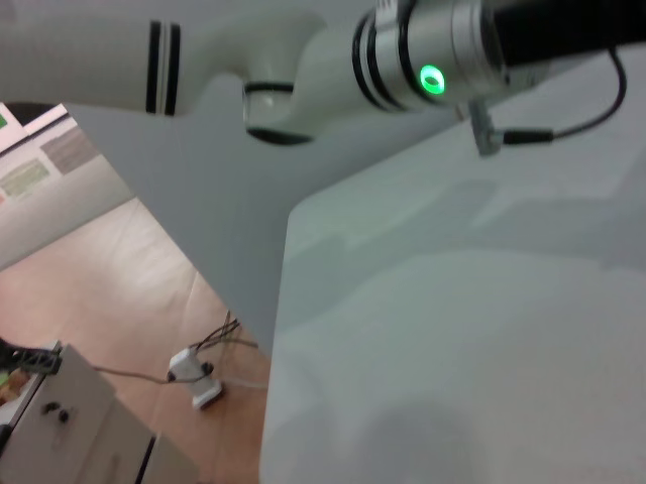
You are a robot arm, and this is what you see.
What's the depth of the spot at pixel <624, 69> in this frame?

59.3 centimetres

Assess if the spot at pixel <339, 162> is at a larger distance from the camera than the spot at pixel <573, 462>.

yes

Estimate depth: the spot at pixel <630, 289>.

36.9 centimetres

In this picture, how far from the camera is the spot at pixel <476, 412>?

34.9 centimetres

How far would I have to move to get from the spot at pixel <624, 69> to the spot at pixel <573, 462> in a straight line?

43.5 centimetres

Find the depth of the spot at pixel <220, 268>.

80.3 centimetres

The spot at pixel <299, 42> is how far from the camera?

36.6 centimetres

